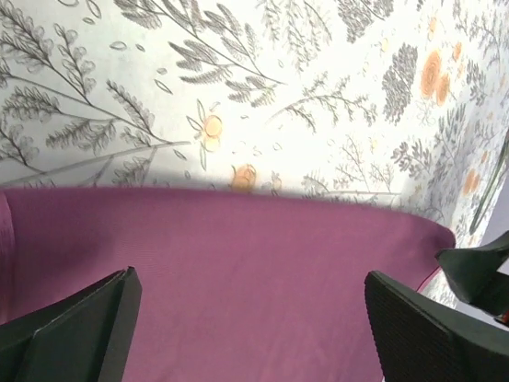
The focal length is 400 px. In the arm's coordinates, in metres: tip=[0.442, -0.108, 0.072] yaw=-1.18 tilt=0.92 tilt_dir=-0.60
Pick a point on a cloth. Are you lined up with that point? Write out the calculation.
Cloth: pixel (338, 100)
Where the gripper would land if lowered straight down: (164, 233)
Error right in the picture ≈ 0.141 m
Error up in the picture ≈ 0.047 m
Picture right, in the arm's axes = (cos(yaw), sin(yaw)) = (cos(-1.18), sin(-1.18)) = (0.381, -0.925)
Picture up, in the arm's axes = (-sin(yaw), cos(yaw)) = (0.925, 0.381)
Move = error right × picture right + error up × picture up = 0.141 × (0.381, -0.925) + 0.047 × (0.925, 0.381) = (0.097, -0.113) m
Goal = tip + move = (0.442, -0.108) + (0.097, -0.113) = (0.539, -0.221) m
Length of the move = √(0.097² + (-0.113)²) = 0.149 m
Lined up (within 0.02 m)? 0.149 ≥ 0.02, so no
